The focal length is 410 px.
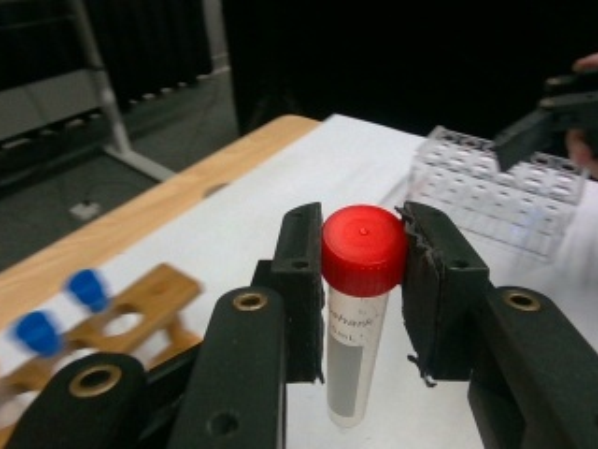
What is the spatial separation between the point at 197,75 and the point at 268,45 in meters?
1.267

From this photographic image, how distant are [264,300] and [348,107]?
135.8 cm

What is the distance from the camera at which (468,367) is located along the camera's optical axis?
8.0cm

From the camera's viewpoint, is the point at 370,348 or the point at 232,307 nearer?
the point at 232,307

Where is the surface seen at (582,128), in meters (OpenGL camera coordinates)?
(0.176, 0.060, -0.240)

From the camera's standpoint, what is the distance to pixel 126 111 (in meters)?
2.249

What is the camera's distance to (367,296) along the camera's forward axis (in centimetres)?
9.5

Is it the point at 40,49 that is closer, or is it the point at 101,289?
the point at 101,289

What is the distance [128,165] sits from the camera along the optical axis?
5.791 feet

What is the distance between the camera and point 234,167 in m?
0.571

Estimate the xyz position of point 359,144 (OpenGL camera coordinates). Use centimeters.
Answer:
(8.7, 11.3, -57.5)

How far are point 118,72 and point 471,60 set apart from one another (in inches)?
72.53

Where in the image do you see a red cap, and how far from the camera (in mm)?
[361,251], 92 mm

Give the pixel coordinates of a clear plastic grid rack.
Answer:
(498,191)

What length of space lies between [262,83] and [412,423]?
143.4cm

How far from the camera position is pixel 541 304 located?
6.9 cm

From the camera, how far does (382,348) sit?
0.309 meters

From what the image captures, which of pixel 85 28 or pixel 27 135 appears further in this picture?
pixel 27 135

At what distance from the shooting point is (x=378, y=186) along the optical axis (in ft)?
1.606
